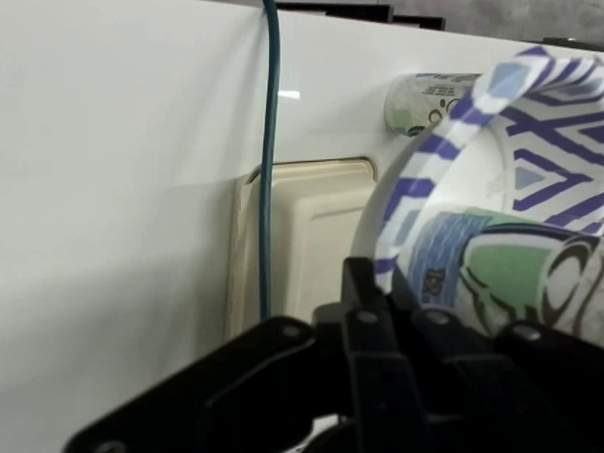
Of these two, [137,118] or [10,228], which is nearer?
[10,228]

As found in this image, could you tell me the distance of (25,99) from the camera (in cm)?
32.5

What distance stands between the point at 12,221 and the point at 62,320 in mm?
86

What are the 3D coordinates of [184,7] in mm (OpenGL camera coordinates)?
(-81, 151, -373)

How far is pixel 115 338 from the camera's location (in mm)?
420

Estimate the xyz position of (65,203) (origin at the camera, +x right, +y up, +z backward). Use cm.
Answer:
(-16.1, 1.6, -36.1)

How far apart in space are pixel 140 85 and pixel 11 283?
6.32 inches

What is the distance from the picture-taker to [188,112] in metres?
0.401

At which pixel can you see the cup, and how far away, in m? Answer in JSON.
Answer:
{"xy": [517, 267], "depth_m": 0.170}

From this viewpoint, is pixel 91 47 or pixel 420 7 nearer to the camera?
pixel 91 47

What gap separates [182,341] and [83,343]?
9.0 cm

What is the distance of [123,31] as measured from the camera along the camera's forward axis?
35.0 cm

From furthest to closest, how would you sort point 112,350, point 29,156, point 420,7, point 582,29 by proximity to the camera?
point 582,29 > point 420,7 > point 112,350 > point 29,156

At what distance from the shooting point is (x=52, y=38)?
0.324m

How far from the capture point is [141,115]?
14.83 inches

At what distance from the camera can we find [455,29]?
1.916m

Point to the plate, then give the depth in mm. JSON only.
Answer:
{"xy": [560, 137], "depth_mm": 219}

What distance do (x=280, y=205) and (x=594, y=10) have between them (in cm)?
263.4

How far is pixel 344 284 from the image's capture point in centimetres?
15.7
